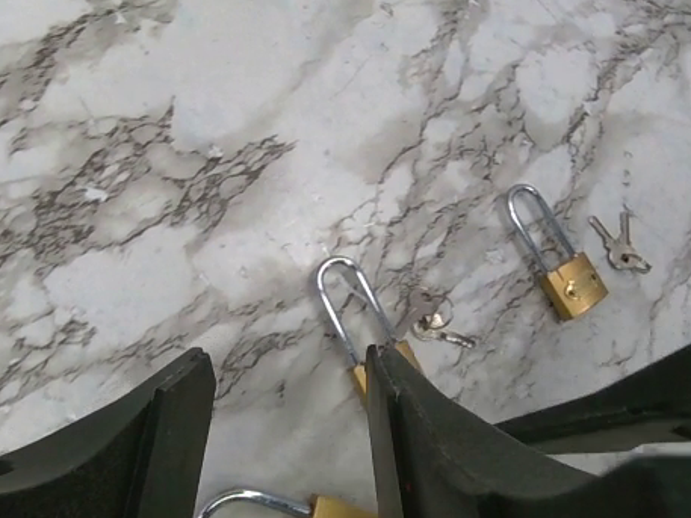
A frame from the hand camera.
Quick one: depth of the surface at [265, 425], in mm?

About 241 millimeters.

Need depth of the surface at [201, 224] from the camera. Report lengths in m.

About 0.255 meters.

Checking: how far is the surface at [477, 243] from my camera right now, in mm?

The camera is 303 millimeters from the surface at [477, 243].

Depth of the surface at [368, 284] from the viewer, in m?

I'd say 0.273 meters.

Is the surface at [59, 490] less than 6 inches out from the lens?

yep

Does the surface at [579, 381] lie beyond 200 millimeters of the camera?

yep

